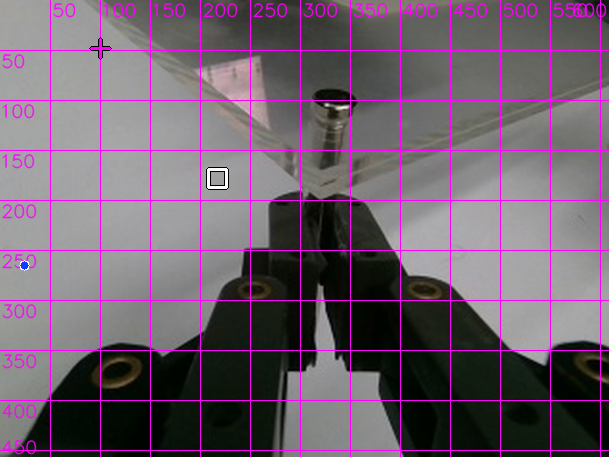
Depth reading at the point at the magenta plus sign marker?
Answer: 0.216 m
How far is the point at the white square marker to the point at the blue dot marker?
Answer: 0.085 m
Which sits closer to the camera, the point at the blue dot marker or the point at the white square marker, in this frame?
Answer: the point at the blue dot marker
